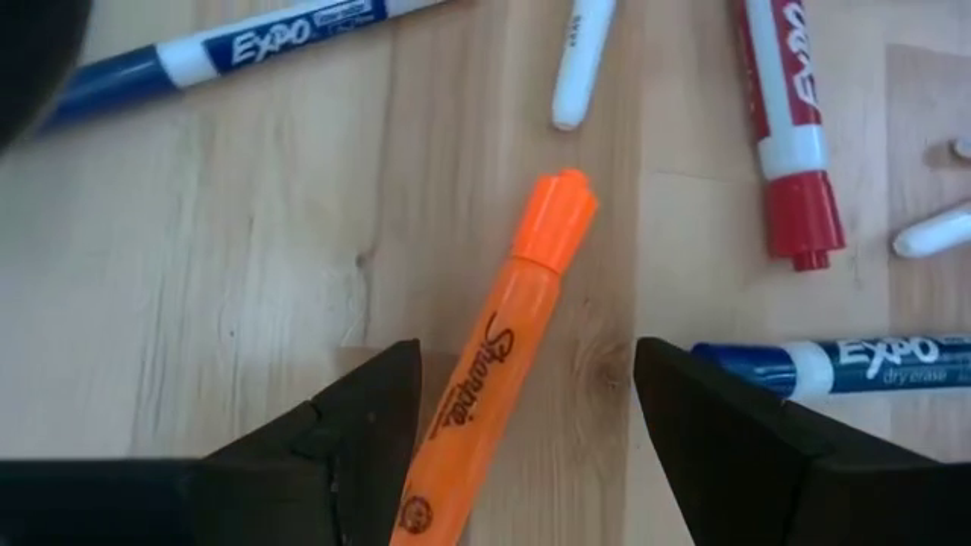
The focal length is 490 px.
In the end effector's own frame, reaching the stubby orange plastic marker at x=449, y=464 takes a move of two centimetres to the left, three centimetres down and zero centimetres back.
